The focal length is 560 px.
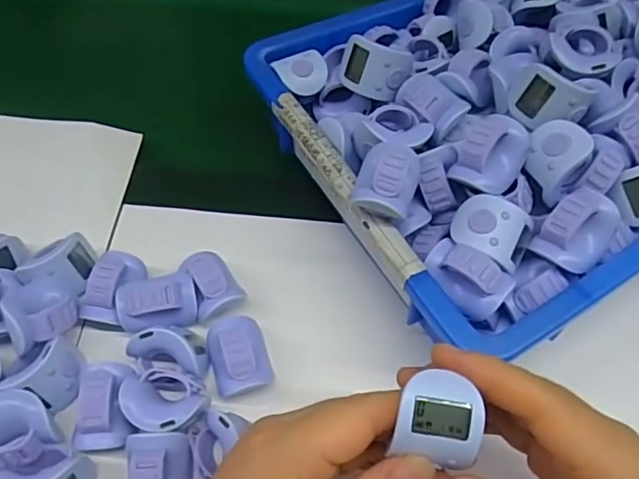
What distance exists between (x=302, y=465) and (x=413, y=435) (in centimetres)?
4.0

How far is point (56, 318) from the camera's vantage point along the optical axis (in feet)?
0.934

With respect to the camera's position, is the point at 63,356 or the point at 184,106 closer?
the point at 63,356

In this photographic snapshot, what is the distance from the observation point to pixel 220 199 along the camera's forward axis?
5.595 feet

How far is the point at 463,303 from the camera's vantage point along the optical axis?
0.895 ft

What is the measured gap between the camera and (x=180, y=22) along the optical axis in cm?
149.0

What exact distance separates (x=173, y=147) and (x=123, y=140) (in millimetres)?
1312

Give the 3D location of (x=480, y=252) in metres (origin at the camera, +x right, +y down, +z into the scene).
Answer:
(0.076, 0.006, 0.264)

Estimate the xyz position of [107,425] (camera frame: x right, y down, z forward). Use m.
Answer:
(-0.101, 0.088, 0.265)

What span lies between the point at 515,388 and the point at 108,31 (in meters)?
1.471

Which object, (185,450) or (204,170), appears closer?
(185,450)

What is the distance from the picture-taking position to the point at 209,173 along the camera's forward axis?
1.681 metres

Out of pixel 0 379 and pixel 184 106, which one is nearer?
pixel 0 379

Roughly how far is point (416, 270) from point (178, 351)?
0.413ft

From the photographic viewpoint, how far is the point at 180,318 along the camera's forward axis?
30.3 cm

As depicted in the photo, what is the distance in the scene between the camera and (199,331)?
310 millimetres

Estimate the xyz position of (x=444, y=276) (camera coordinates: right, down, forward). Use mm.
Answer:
(62, 18, 275)

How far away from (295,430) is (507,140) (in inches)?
7.15

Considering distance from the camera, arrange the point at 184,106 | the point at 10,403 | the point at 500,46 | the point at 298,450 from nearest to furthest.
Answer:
the point at 298,450, the point at 10,403, the point at 500,46, the point at 184,106

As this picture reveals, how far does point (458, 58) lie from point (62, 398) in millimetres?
290

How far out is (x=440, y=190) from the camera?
294mm

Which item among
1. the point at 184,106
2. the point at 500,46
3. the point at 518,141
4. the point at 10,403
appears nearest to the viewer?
the point at 10,403

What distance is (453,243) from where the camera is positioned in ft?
0.916
